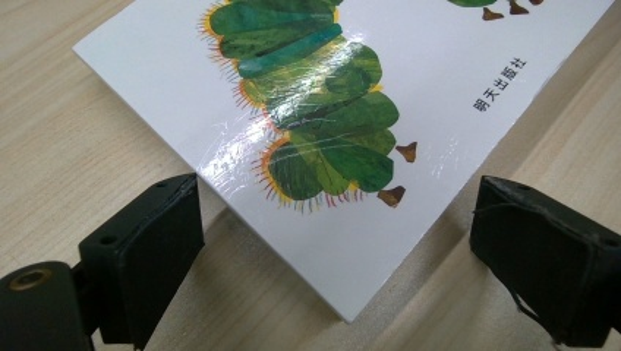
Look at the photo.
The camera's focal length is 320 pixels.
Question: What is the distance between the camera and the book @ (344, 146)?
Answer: 9.0cm.

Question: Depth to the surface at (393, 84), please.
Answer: 9.6cm.

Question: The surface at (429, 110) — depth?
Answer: 9.3cm.

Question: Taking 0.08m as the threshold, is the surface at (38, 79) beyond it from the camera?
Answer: Yes.

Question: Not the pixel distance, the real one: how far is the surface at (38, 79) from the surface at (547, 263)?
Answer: 18.2cm.

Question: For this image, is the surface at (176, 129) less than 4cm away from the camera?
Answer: No.

